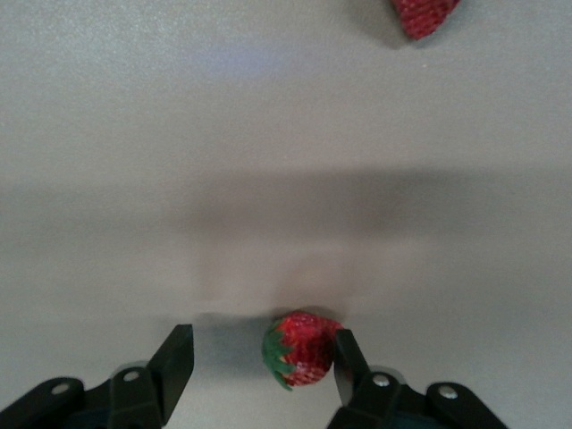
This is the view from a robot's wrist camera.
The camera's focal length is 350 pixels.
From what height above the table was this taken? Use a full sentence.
The camera is 5.8 inches above the table.
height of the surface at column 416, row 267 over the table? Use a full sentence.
Relative to the table, the height of the surface at column 416, row 267 is 0.0 inches.
